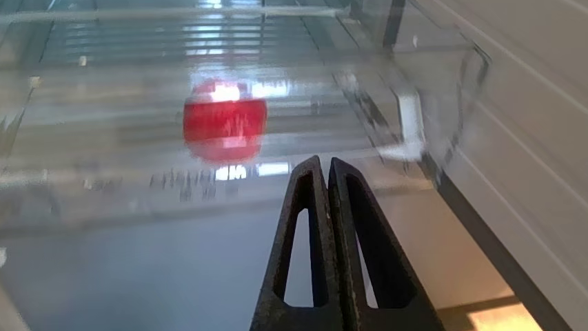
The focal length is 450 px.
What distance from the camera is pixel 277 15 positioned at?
0.614 meters

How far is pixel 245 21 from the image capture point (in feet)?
2.001

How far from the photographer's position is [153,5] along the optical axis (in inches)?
22.39

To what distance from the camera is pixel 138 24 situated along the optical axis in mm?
567

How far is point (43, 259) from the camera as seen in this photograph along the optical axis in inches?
24.48

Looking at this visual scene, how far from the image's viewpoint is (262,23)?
618 millimetres
